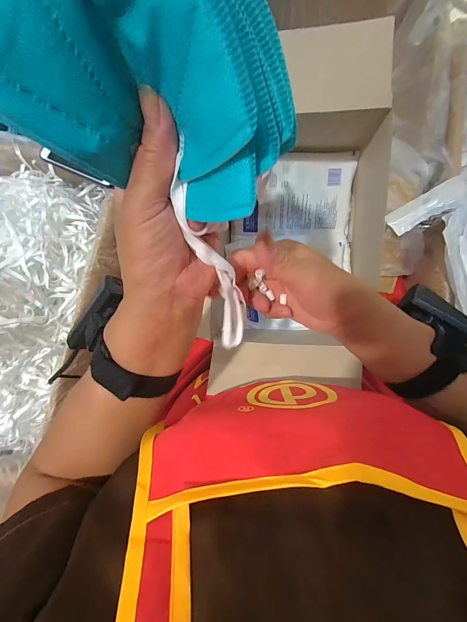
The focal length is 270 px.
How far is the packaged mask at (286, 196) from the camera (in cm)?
41.3
